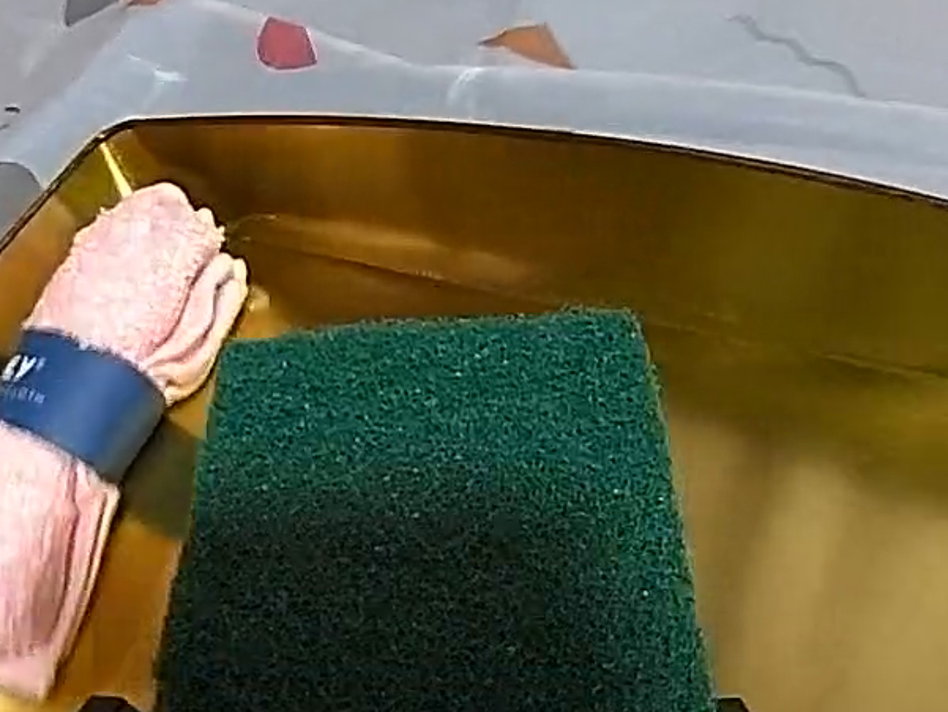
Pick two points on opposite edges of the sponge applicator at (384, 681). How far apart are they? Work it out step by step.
Physical span ≈ 6.2 cm
Edges: (161, 695), (705, 663)
Apparent span = √((705 − 161)² + (695 − 663)²) = 545 px
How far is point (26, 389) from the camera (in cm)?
21.2
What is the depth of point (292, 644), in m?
0.112
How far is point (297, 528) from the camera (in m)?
0.125
